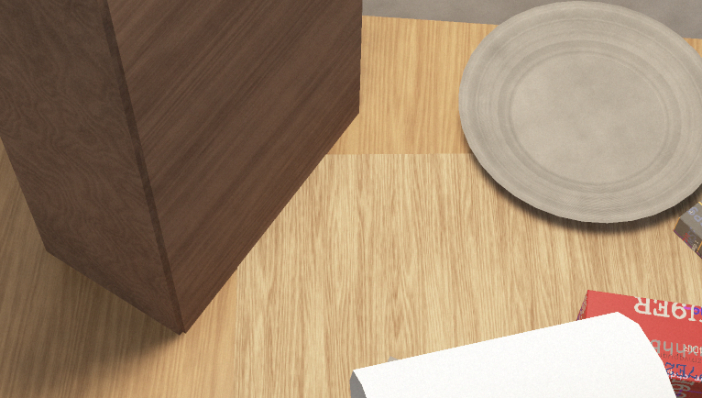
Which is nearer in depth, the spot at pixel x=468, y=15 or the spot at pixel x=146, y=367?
The spot at pixel x=146, y=367.
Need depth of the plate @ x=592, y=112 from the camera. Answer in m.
~1.29 meters.
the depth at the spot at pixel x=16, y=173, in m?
~1.09 meters.
